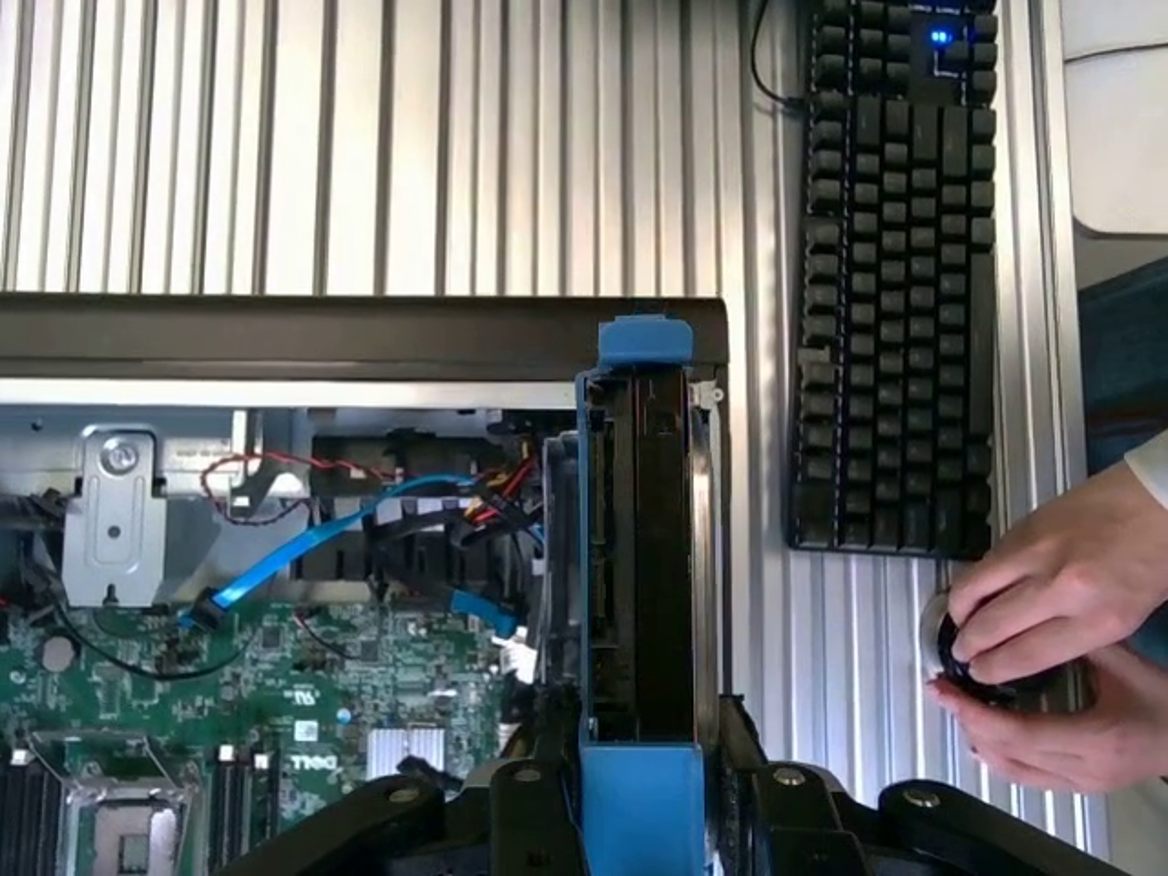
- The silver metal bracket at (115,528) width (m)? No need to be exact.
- 0.05 m
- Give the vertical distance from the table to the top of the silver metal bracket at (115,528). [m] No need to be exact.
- 0.11 m
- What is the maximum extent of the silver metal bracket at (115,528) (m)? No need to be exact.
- 0.08 m
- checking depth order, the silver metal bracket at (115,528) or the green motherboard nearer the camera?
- The silver metal bracket
